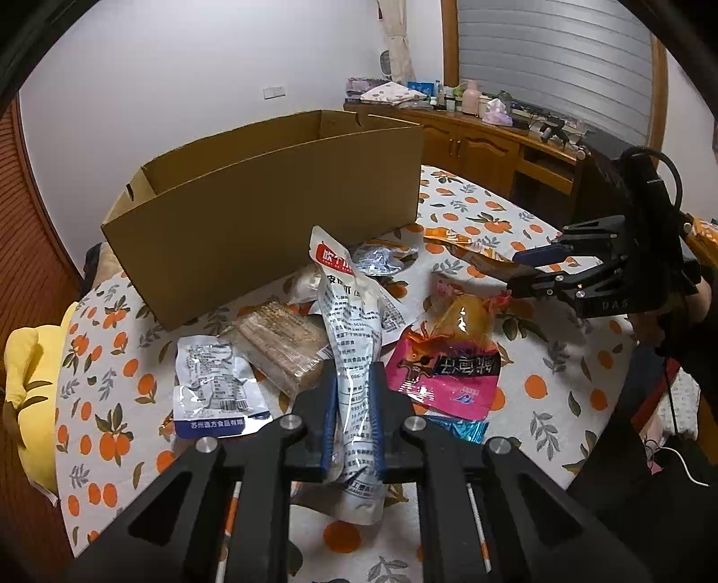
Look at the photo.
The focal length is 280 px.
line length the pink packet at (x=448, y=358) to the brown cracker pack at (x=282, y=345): 11 centimeters
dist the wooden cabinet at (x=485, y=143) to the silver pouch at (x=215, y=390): 149 centimeters
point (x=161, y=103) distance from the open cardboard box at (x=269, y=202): 194 centimeters
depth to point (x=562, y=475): 11 centimeters
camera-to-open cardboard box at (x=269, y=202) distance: 20 centimeters
